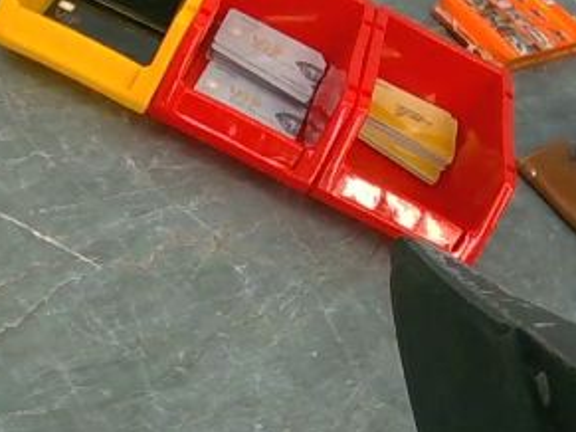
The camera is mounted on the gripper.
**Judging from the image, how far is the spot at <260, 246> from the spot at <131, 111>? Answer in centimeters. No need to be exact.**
Best guess: 13 centimeters.

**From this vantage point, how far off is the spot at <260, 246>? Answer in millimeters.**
Depth: 515 millimeters.

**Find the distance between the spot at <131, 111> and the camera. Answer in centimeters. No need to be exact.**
I'd say 54 centimeters.

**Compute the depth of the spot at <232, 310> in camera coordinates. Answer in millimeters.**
It's about 475 millimeters away.

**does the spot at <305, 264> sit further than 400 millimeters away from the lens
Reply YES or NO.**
YES

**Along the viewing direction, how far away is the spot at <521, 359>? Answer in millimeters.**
Approximately 99 millimeters.

